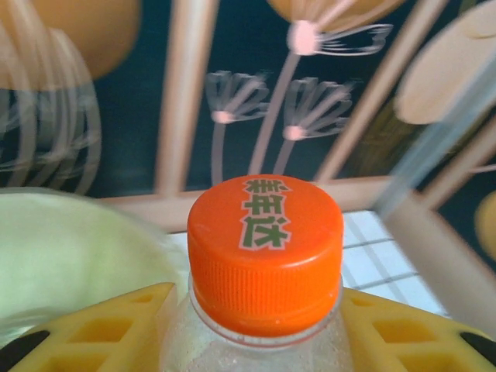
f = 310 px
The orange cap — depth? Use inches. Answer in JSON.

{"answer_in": 2.7}

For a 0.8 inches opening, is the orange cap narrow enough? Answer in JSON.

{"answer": false}

